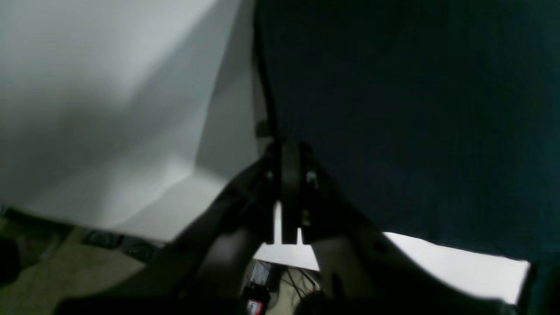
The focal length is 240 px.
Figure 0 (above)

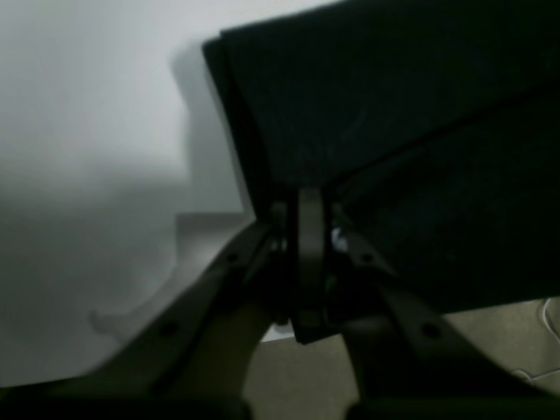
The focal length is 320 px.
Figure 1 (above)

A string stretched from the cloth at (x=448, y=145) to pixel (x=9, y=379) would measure 0.348 metres.
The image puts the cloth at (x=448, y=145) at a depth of 0.163 metres.
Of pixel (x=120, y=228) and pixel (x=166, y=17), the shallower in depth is pixel (x=166, y=17).
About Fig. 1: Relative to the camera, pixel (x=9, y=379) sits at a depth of 0.250 metres.
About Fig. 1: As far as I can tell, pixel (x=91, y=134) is 0.181 metres from the camera.
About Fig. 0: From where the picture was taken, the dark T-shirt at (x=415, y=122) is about 0.170 metres away.
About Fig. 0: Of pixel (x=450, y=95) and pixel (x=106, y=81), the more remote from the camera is pixel (x=450, y=95).
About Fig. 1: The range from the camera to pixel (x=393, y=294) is 0.070 metres.
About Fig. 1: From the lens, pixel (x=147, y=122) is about 0.175 metres away.
